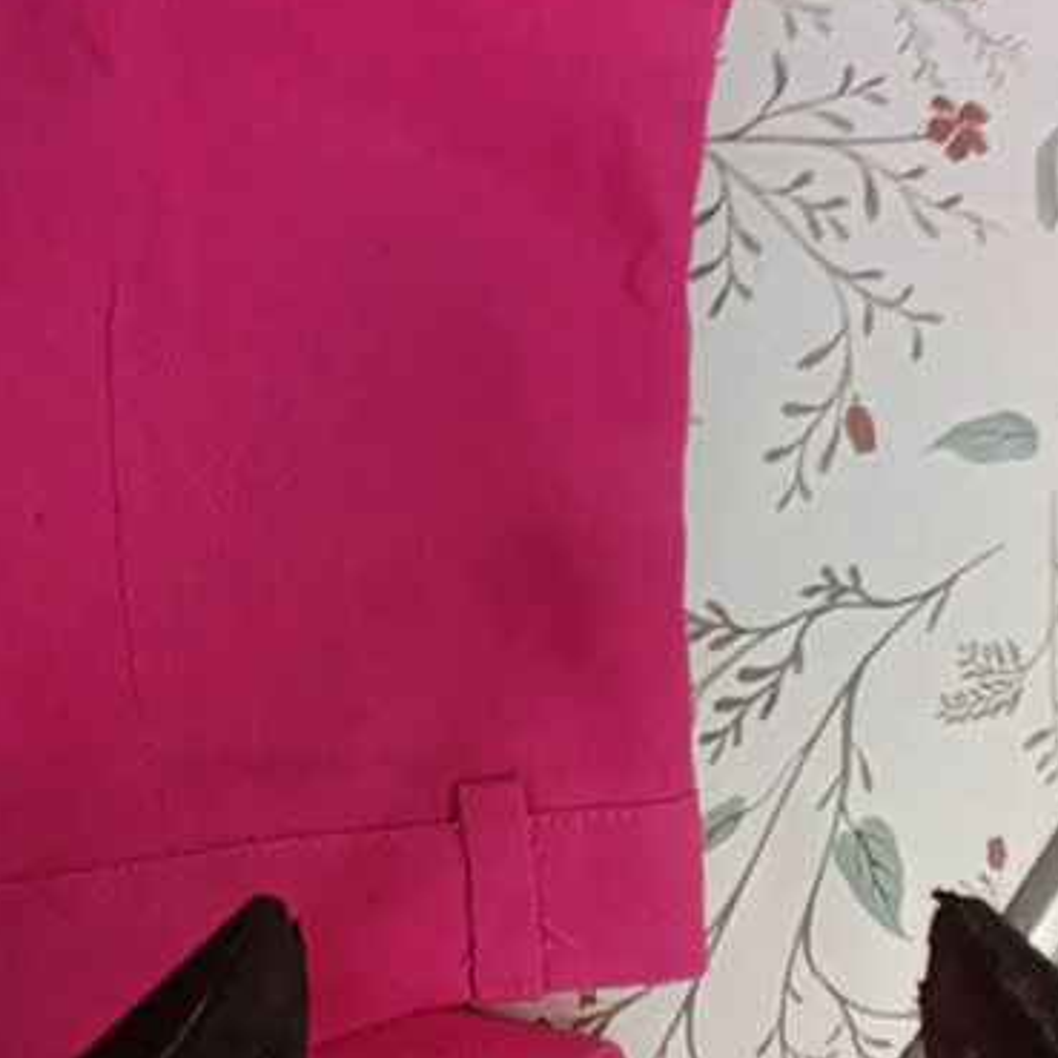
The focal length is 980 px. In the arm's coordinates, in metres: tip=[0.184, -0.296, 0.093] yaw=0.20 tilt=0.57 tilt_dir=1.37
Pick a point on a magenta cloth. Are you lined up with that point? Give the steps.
Magenta cloth: at (202, 153)
Where the gripper would land: (512, 777)
Error right in the image ≈ -0.058 m
Error up in the image ≈ 0.112 m
Image right, in the arm's axes = (cos(yaw), sin(yaw)) = (cos(0.20), sin(0.20)) = (0.980, 0.199)
Image up, in the arm's axes = (-sin(yaw), cos(yaw)) = (-0.199, 0.980)
Move = error right × image right + error up × image up = -0.058 × (0.980, 0.199) + 0.112 × (-0.199, 0.980) = (-0.079, 0.098) m
Goal = tip + move = (0.184, -0.296) + (-0.079, 0.098) = (0.105, -0.198) m
Distance to move = √((-0.079)² + 0.098²) = 0.126 m
Lined up (within 0.02 m)? 0.126 ≥ 0.02, so no
